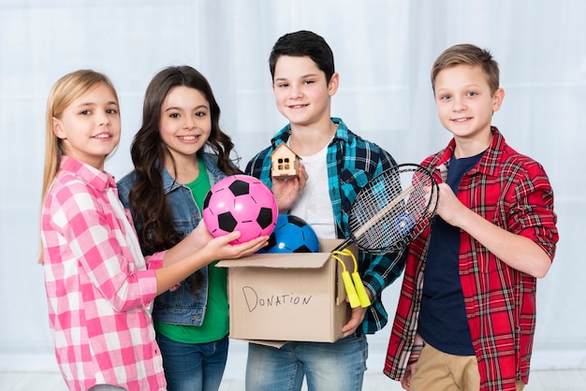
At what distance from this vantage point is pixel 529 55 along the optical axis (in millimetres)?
3340

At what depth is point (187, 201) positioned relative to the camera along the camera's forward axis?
1.92 metres

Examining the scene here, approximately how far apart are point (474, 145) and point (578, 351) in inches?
87.1

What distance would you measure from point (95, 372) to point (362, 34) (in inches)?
90.1

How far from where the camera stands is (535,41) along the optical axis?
10.9 ft

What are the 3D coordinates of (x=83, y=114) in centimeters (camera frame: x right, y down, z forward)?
(-54, -21, 172)

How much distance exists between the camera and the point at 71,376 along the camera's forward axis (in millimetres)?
1602

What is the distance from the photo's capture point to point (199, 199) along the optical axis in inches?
76.6

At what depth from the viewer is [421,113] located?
340 cm

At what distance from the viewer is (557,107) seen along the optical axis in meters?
3.38

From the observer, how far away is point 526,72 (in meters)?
3.35

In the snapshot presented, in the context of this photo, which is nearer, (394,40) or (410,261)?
(410,261)

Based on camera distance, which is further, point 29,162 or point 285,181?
point 29,162

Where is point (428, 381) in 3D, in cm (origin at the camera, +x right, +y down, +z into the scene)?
(37, 51, 181)

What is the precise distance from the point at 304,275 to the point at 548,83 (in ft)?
7.50

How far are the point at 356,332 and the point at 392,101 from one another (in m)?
1.78

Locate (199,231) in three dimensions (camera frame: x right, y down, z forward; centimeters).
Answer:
(-25, 10, 176)

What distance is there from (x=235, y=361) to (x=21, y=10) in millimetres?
2177

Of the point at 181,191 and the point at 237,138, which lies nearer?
the point at 181,191

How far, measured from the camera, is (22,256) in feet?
12.0

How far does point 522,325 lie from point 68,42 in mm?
2754
